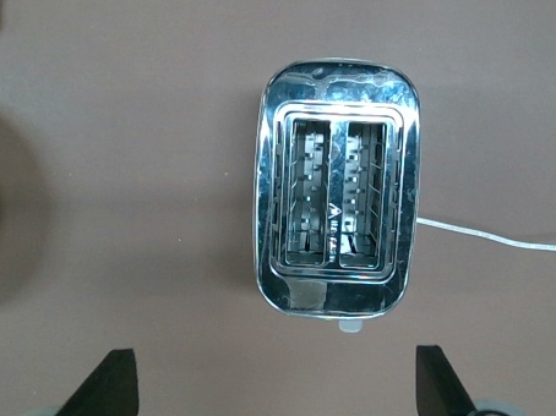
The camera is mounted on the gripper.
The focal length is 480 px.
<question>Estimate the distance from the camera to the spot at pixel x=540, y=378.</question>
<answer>~634 mm</answer>
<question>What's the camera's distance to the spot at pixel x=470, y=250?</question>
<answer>~616 mm</answer>
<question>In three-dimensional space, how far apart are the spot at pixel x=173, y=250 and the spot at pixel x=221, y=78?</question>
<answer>~237 mm</answer>
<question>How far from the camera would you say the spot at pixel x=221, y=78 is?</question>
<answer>~613 mm</answer>
